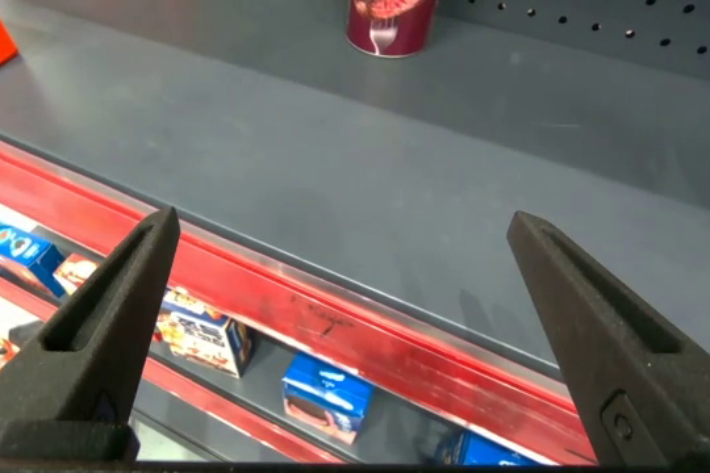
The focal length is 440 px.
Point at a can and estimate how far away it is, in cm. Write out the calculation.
Location: (389, 24)
Edge pixels: (347, 28), (429, 28)
Apparent span = 429 - 347 = 82 px
Physical span ≈ 6.4 cm
Depth = focal length · physical span / apparent span = 440 · 6.4 / 82 = 34.3 cm
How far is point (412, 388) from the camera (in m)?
0.229
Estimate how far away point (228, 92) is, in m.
0.302
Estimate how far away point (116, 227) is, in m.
0.254
